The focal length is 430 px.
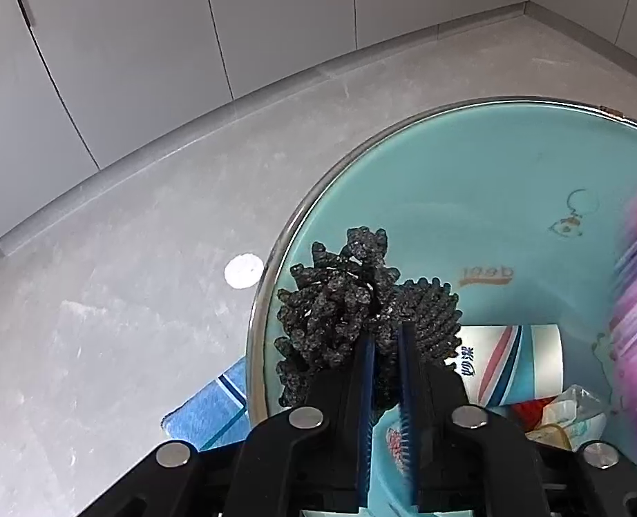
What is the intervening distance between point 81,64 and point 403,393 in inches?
37.86

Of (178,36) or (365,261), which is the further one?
(178,36)

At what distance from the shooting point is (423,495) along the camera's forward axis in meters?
0.064

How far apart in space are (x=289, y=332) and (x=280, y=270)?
21mm

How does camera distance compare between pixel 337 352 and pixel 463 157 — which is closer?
pixel 337 352

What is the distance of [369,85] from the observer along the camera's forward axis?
3.838 feet

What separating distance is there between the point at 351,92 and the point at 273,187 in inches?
15.92

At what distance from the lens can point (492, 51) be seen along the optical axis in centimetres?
123.9

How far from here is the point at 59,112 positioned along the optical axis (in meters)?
0.797

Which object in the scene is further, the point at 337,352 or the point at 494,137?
the point at 494,137

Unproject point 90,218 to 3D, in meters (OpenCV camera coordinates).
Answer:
(-0.602, -0.094, 1.000)

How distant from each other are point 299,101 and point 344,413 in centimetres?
117.0

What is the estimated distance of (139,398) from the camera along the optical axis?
73.7 cm

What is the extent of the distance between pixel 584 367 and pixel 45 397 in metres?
0.948

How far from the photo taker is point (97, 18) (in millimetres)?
698

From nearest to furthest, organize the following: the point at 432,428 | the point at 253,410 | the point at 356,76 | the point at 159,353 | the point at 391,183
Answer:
the point at 432,428 < the point at 253,410 < the point at 391,183 < the point at 159,353 < the point at 356,76

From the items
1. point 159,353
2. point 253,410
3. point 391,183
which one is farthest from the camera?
point 159,353

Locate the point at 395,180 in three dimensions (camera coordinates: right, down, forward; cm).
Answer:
(3.2, -3.3, 17.4)

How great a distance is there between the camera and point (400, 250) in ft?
0.705

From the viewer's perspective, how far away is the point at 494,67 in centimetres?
118.3

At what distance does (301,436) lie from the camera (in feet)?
0.247

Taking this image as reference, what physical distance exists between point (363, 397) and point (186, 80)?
1022 millimetres

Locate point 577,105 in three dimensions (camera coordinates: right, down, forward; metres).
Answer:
(0.117, -0.070, 0.161)
